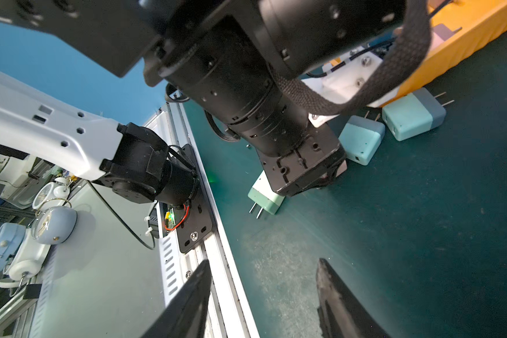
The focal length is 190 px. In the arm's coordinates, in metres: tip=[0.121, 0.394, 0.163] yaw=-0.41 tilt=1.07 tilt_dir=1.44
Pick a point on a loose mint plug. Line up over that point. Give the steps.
Loose mint plug: pixel (263, 197)
Where the gripper would land: (326, 285)
Error right in the picture: about -0.060 m
Error up in the picture: about 0.095 m
Picture right, in the arm's axes = (cos(yaw), sin(yaw)) = (cos(-0.41), sin(-0.41)) = (0.917, -0.399)
Picture up, in the arm's axes = (-sin(yaw), cos(yaw)) = (0.399, 0.917)
Move = error right * picture right + error up * picture up = -0.060 * (0.917, -0.399) + 0.095 * (0.399, 0.917) = (-0.017, 0.111) m
Target = tip + move = (0.121, 0.394) + (-0.017, 0.111) = (0.104, 0.505) m
Length of the move = sqrt((-0.017)^2 + 0.111^2) = 0.112 m
Lined up before the move (within 0.02 m)? 0.112 >= 0.02, so no
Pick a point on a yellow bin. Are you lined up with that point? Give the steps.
Yellow bin: pixel (462, 48)
Where the gripper would land: (326, 285)
Error right in the picture: about 0.180 m
Error up in the picture: about 0.196 m
Picture right, in the arm's axes = (cos(yaw), sin(yaw)) = (cos(-0.41), sin(-0.41)) = (0.917, -0.399)
Picture up, in the arm's axes = (-sin(yaw), cos(yaw)) = (0.399, 0.917)
Move = error right * picture right + error up * picture up = 0.180 * (0.917, -0.399) + 0.196 * (0.399, 0.917) = (0.243, 0.108) m
Target = tip + move = (0.121, 0.394) + (0.243, 0.108) = (0.364, 0.502) m
Length of the move = sqrt(0.243^2 + 0.108^2) = 0.266 m
Lined up (within 0.02 m)? 0.266 >= 0.02, so no
